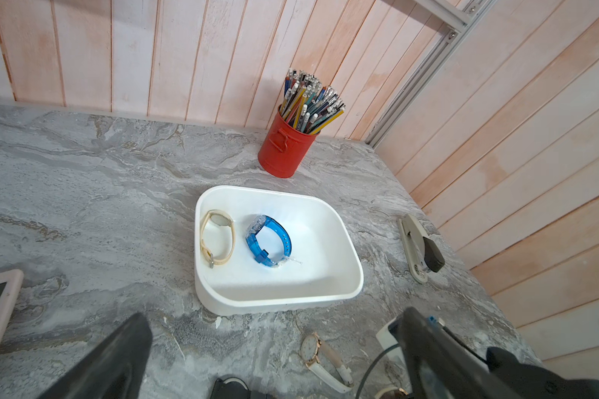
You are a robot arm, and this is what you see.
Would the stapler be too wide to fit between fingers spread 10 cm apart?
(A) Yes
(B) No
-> B
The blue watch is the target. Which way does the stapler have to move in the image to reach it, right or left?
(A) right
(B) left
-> B
